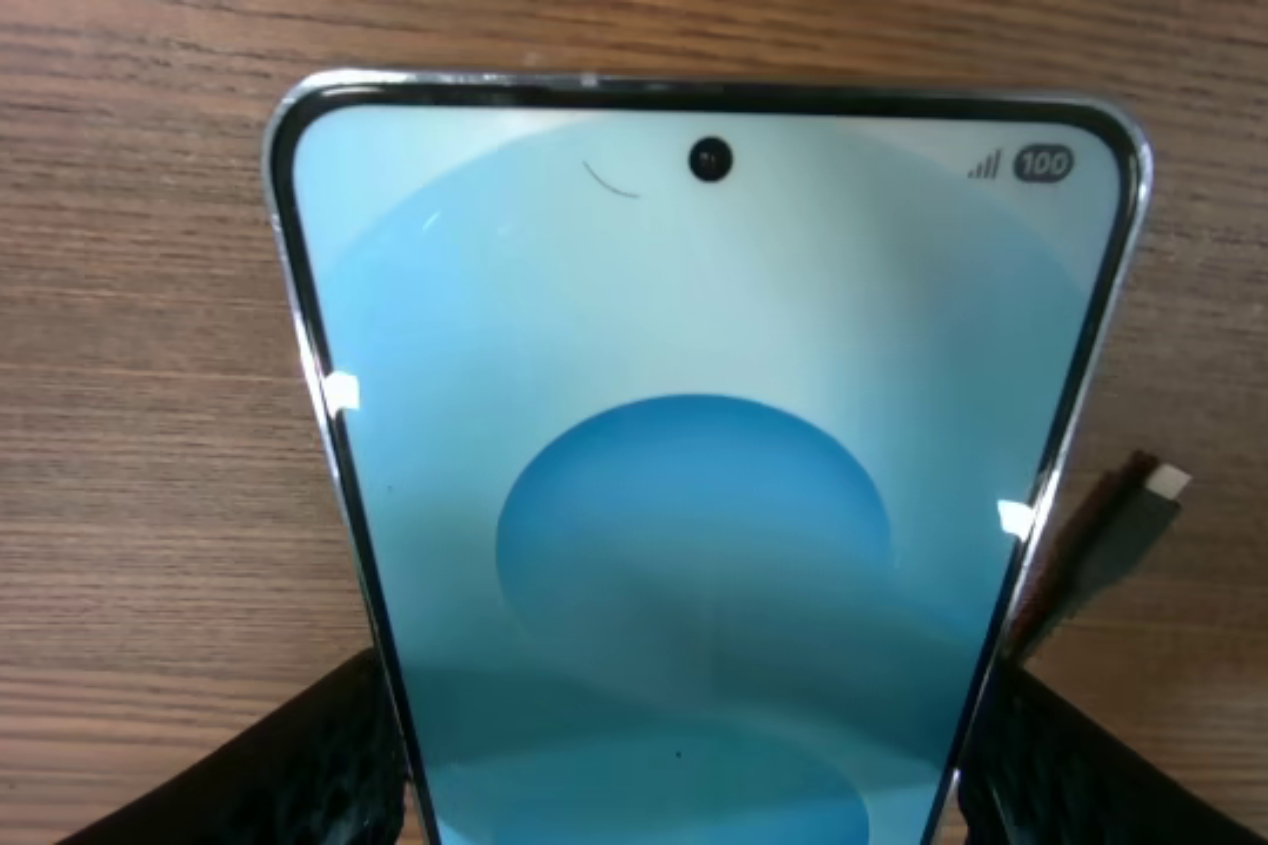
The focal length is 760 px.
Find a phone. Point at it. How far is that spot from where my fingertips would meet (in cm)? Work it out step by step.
Where the fingertips would meet: at (679, 693), depth ≈ 9.5 cm
Phone: at (703, 308), depth ≈ 6.5 cm
Ahead = object depth − fingertip depth = 6.5 − 9.5 = -3.0 cm
Right of the fingertips ≈ 0.2 cm
Down from the fingertips ≈ -4.4 cm
Straight-line distance = √(ahead² + right² + down²) = √((-3.0)² + 0.2² + (-4.4)²) = 5.3 cm
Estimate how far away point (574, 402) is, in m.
0.069
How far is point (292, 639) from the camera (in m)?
0.167
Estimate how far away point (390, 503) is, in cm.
7.3
